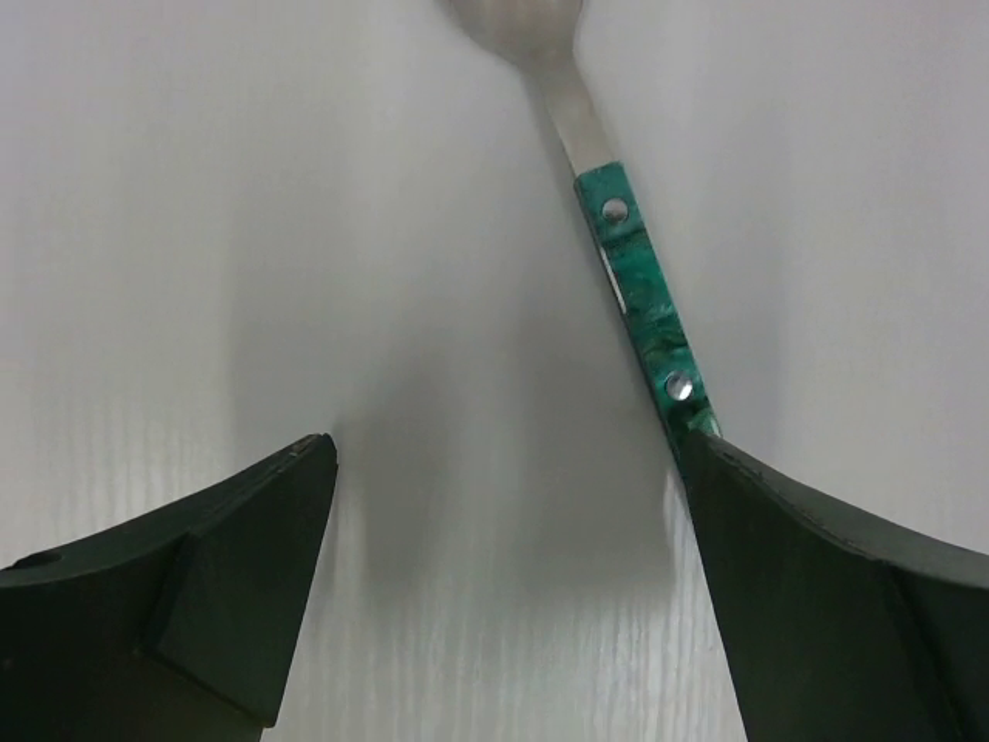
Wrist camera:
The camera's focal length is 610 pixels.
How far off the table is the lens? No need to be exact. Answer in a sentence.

The camera is at 15cm.

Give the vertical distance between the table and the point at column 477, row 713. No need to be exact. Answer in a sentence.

Its height is 0cm.

